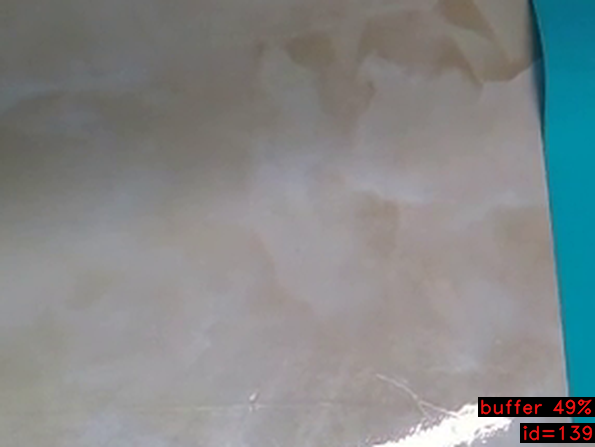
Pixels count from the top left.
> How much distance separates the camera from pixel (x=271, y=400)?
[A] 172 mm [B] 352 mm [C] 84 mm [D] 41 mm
A
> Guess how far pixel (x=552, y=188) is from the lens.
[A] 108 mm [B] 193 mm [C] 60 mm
B
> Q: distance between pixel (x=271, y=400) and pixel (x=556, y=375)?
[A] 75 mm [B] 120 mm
A
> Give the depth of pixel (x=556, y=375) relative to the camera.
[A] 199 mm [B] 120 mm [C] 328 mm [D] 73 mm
A
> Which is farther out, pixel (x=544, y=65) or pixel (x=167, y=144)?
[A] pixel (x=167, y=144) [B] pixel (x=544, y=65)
B
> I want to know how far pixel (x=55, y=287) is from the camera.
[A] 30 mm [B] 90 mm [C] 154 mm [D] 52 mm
C
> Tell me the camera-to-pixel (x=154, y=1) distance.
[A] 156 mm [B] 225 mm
A
